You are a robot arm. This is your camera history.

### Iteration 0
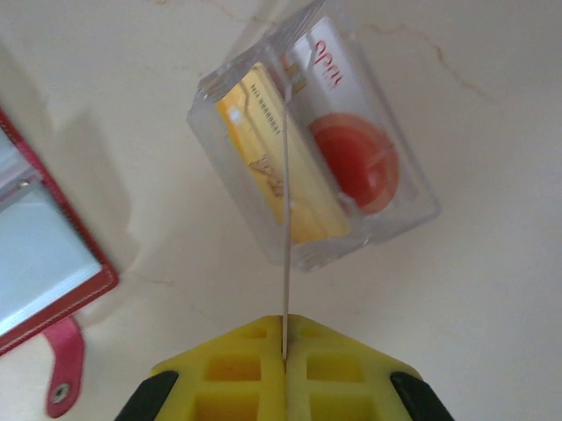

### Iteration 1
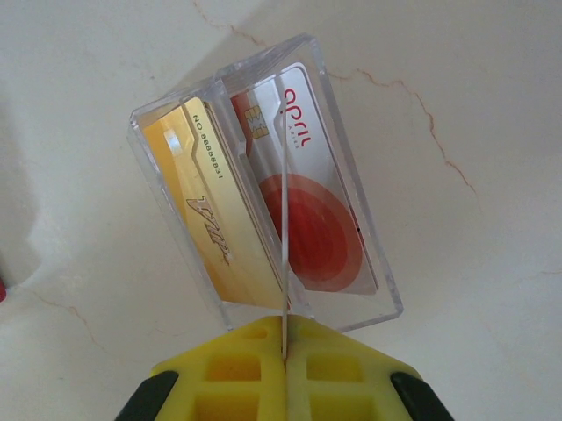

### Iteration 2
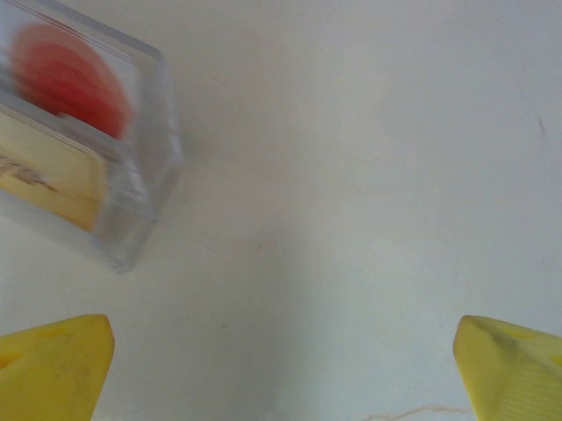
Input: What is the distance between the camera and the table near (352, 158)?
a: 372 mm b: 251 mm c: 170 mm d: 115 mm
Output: c
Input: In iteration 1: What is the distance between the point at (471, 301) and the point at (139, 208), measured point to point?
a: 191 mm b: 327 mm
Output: a
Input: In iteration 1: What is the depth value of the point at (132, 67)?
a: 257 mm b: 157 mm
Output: b
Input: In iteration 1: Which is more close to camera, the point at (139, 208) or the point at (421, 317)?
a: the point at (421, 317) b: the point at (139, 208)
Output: b
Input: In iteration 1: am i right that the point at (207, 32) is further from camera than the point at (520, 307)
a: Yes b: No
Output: b
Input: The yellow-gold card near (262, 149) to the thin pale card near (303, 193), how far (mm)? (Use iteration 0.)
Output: 29 mm
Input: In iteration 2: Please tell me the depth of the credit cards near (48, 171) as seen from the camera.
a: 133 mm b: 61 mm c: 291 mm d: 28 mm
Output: a
